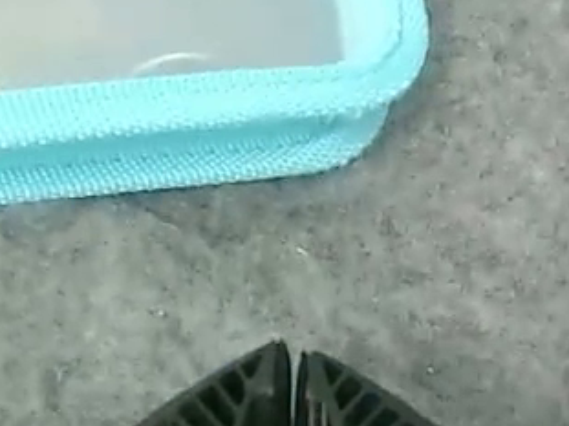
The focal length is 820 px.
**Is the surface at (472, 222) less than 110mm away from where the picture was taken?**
No.

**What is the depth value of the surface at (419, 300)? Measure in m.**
0.162m.

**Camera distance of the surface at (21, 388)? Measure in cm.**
15.6cm.

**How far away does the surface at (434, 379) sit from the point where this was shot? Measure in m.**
0.157m.

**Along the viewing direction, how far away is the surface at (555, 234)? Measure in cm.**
16.7cm.

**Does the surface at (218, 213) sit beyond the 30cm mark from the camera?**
No.

